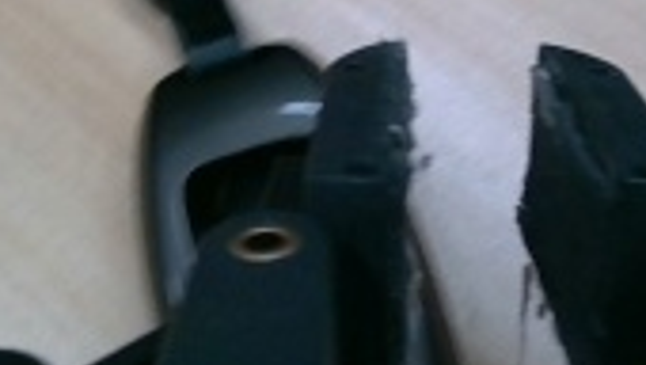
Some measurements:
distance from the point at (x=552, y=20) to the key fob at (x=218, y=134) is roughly 2.8 inches
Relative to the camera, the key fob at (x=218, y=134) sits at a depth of 5.1 inches.
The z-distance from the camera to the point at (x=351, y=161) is 3.1 inches.
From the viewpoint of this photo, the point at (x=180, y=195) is 5.0 inches away.
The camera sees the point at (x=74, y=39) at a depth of 6.6 inches.
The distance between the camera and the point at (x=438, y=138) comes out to 5.9 inches.
